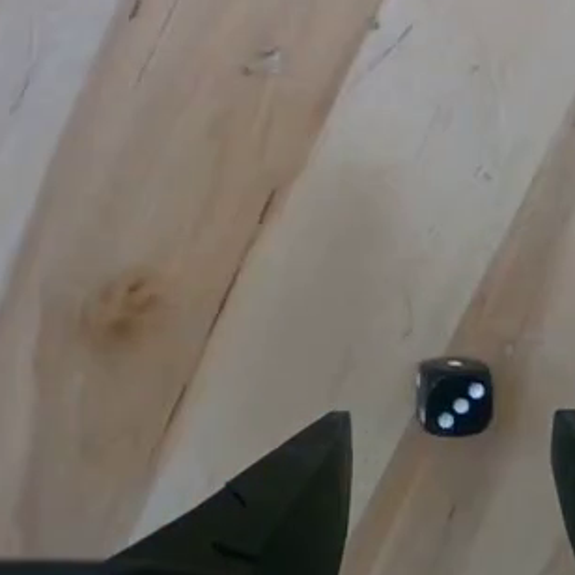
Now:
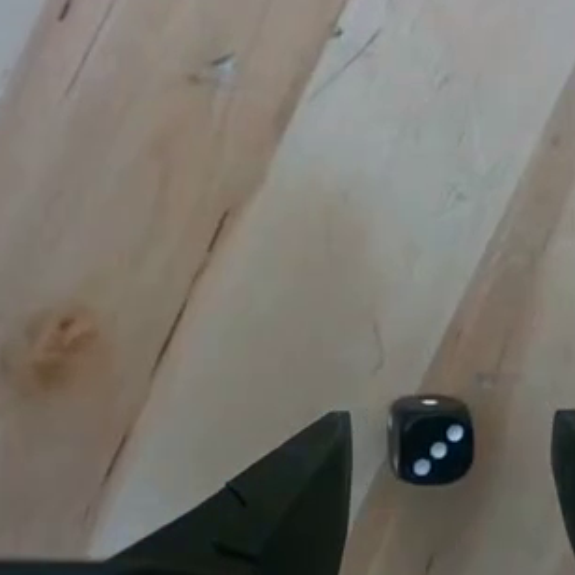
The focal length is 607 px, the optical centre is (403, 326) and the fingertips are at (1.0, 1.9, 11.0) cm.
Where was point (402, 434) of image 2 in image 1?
[428, 390]
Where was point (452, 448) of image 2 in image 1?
[474, 405]
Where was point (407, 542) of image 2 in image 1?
[431, 490]
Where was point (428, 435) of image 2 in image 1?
[452, 392]
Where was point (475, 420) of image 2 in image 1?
[495, 381]
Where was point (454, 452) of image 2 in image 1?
[476, 408]
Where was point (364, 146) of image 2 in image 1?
[399, 130]
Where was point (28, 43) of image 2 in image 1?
[103, 40]
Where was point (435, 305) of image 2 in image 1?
[461, 276]
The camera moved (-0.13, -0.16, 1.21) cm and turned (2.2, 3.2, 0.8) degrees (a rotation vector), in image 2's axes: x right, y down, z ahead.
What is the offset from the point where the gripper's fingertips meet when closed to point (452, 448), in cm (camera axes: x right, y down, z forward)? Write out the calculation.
Match in image 1: (474, 405)
Lens distortion: small
Corrected for the turn = (474, 405) rotated by (-2.2, -3.2, -0.8) degrees = (441, 428)
Shift in y = 428 - 448 = -20 px
Pixels from centre = 428 - 326 = 102 px
Depth = (focal length × move down - pixels from centre × move ahead) / shift = (607 × (-0.16) - 102 × 1.21) / (-20) = (-97.12 - 123.42) / (-20) = -220.54 / (-20) = 11.0 cm
Right of the camera = (x - centre x) × depth / focal length = (452 - 403) × 11.0 / 607 = 0.9 cm
Down from the camera = (y - centre y) × depth / focal length = (448 - 326) × 11.0 / 607 = 2.2 cm
From the fingertips = (right, down, depth) - fingertips = (0.9, 2.2, 11.0) - (1.0, 1.9, 11.0) = (-0.1, 0.3, 0.0) cm
Between the fingers? yes
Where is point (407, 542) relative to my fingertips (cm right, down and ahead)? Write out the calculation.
Match in image 1: (431, 490)
Lens distortion: small
Corrected for the turn = (431, 490) rotated by (-2.2, -3.2, -0.8) degrees = (400, 515)
Shift in y = 515 - 542 = -27 px
Pixels from centre = 515 - 326 = 189 px
Depth = (focal length × move down - pixels from centre × move ahead) / shift = (607 × (-0.16) - 189 × 1.21) / (-27) = (-97.12 - 228.69) / (-27) = -325.81 / (-27) = 12.1 cm
Right of the camera = (x - centre x) × depth / focal length = (407 - 403) × 12.1 / 607 = 0.1 cm
Down from the camera = (y - centre y) × depth / focal length = (542 - 326) × 12.1 / 607 = 4.3 cm
From the fingertips = (right, down, depth) - fingertips = (0.1, 4.3, 12.1) - (1.0, 1.9, 11.0) = (-0.9, 2.4, 1.1) cm
Between the fingers? no
